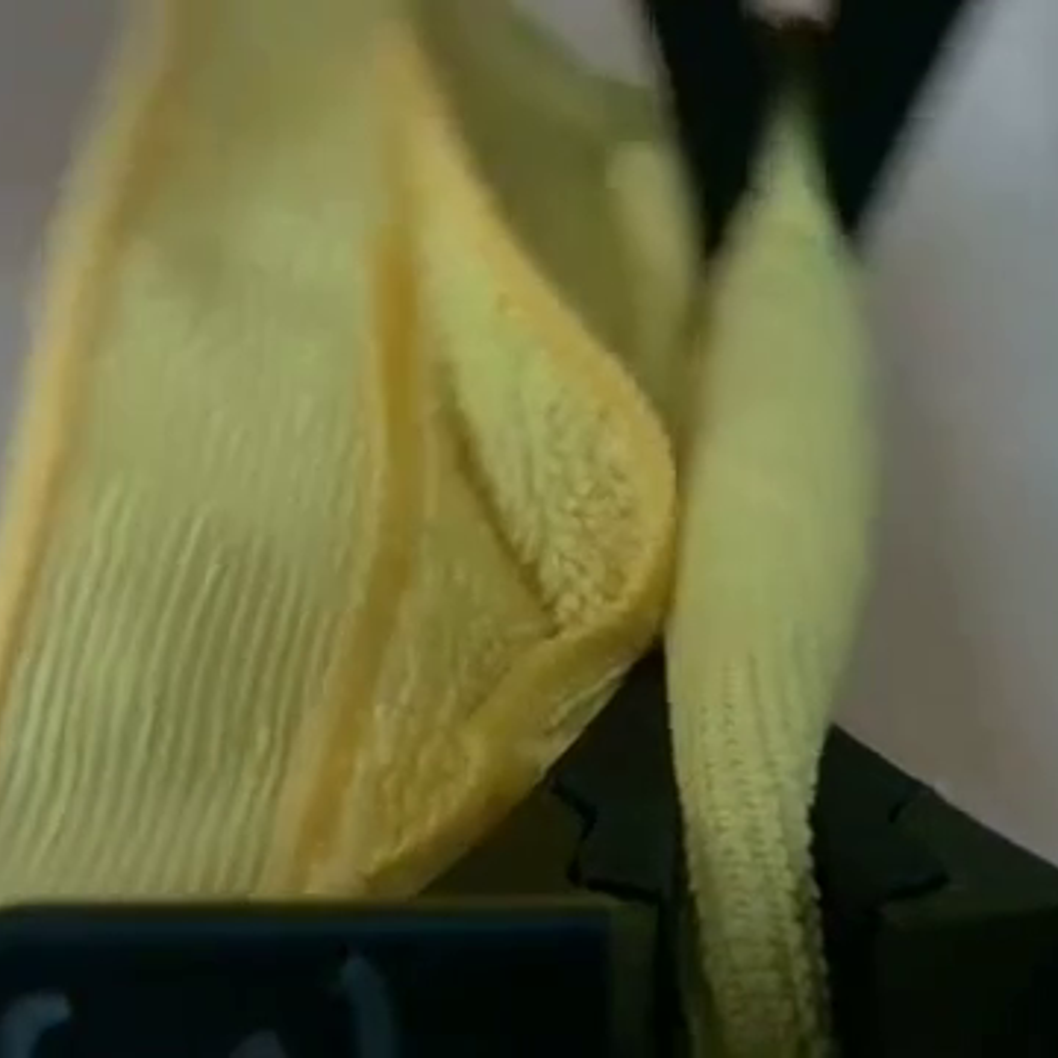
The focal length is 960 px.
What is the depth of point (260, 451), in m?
0.099
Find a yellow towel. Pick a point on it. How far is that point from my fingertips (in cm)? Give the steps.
Where the fingertips would meet: pixel (701, 704), depth ≈ 11.0 cm
Yellow towel: pixel (401, 365), depth ≈ 10.6 cm
Forward = object depth − fingertip depth = 10.6 − 11.0 = -0.4 cm
Right of the fingertips ≈ -3.4 cm
Down from the fingertips ≈ -3.8 cm
Straight-line distance = √(forward² + right² + down²) = √((-0.4)² + (-3.4)² + (-3.8)²) = 5.1 cm
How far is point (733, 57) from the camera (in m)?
0.106
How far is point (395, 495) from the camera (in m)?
0.101
